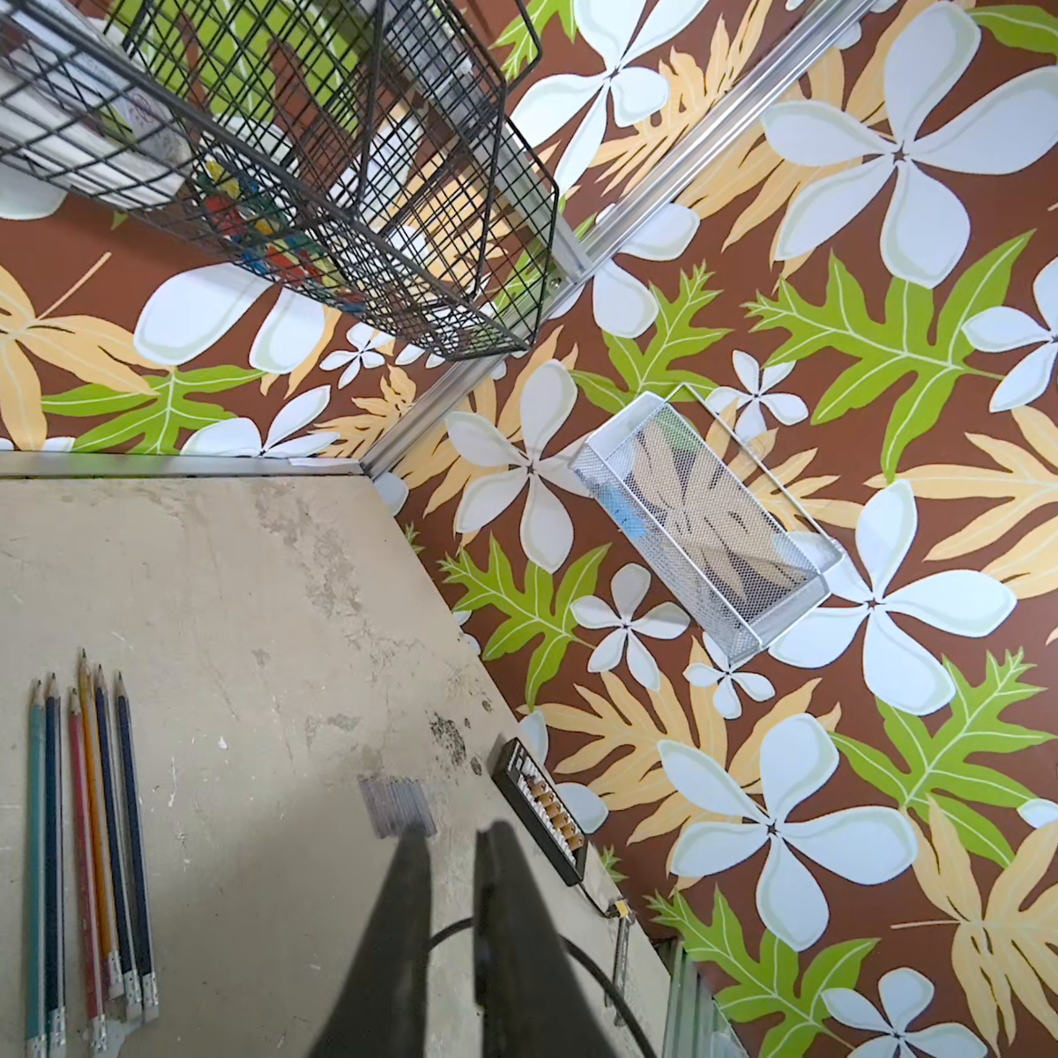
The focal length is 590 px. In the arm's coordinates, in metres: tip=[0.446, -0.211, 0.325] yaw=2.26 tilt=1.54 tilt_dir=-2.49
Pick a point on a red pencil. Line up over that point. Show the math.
Red pencil: at (80, 784)
Spot straight below the gripper: below the image
Gap right in the image ~ -0.010 m
Gap up in the image ~ 0.172 m
Image right, in the arm's axes = (cos(yaw), sin(yaw)) = (cos(2.26), sin(2.26)) = (-0.636, 0.772)
Image up, in the arm's axes = (-sin(yaw), cos(yaw)) = (-0.772, -0.636)
Move = gap right * image right + gap up * image up = -0.010 * (-0.636, 0.772) + 0.172 * (-0.772, -0.636) = (-0.126, -0.117) m
Goal = tip + move = (0.446, -0.211) + (-0.126, -0.117) = (0.320, -0.328) m
Distance to move = sqrt((-0.126)**2 + (-0.117)**2) = 0.172 m
Lined up already (within 0.02 m)? 0.172 >= 0.02, so no
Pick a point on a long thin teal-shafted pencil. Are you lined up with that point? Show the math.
Long thin teal-shafted pencil: at (39, 714)
Spot straight below the gripper: below the image
Gap right in the image ~ -0.050 m
Gap up in the image ~ 0.194 m
Image right, in the arm's axes = (cos(yaw), sin(yaw)) = (cos(2.26), sin(2.26)) = (-0.636, 0.772)
Image up, in the arm's axes = (-sin(yaw), cos(yaw)) = (-0.772, -0.636)
Move = gap right * image right + gap up * image up = -0.050 * (-0.636, 0.772) + 0.194 * (-0.772, -0.636) = (-0.118, -0.162) m
Goal = tip + move = (0.446, -0.211) + (-0.118, -0.162) = (0.328, -0.373) m
Distance to move = sqrt((-0.118)**2 + (-0.162)**2) = 0.200 m
Lined up (within 0.02 m)? 0.200 >= 0.02, so no
